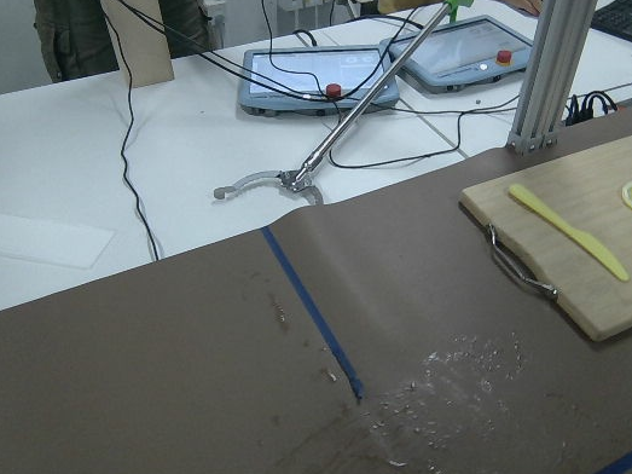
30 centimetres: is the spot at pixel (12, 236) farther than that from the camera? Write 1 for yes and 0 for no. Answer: 1
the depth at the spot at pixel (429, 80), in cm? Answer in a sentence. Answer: The depth is 100.8 centimetres.
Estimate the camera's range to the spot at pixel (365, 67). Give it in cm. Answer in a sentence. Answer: The camera is 105.7 centimetres from the spot at pixel (365, 67).
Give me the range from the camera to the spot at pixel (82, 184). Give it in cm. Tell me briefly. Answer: About 88.9 centimetres from the camera.
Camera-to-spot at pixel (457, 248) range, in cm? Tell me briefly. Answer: Close to 63.2 centimetres.
